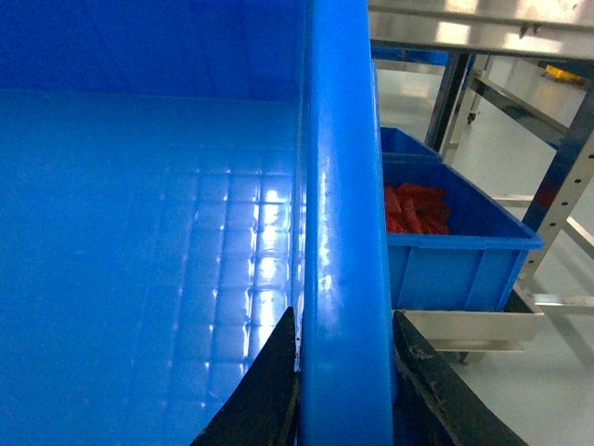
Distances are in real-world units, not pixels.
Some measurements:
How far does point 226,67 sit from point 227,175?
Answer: The distance from point 227,175 to point 226,67 is 80 mm.
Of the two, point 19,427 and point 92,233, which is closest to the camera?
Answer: Looking at point 19,427 and point 92,233, the camera sits closer to point 19,427.
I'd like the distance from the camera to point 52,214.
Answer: Relative to the camera, point 52,214 sits at a depth of 244 mm.
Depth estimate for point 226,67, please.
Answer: The camera is separated from point 226,67 by 269 mm.
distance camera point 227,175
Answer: The depth at point 227,175 is 259 mm.
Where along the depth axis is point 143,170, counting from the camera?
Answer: From the lens, point 143,170 is about 258 mm away.
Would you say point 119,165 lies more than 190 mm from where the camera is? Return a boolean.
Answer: True
